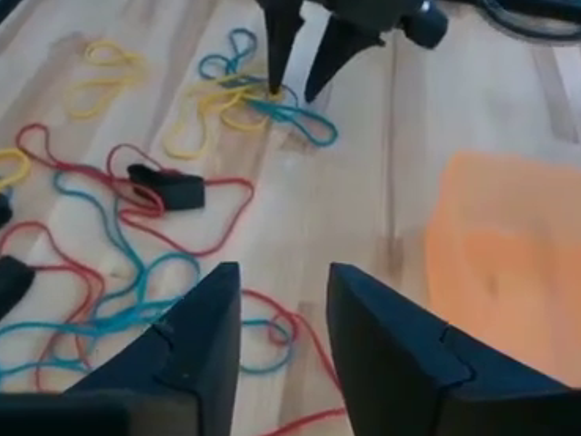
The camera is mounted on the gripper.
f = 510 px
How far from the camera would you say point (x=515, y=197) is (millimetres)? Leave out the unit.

369

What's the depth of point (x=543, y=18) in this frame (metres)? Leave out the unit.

0.589

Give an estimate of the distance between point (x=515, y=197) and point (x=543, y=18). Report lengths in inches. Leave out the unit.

12.9

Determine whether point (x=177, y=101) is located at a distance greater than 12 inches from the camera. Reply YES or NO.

YES

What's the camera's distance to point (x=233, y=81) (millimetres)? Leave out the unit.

452

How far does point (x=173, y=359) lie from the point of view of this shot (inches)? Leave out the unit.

2.5

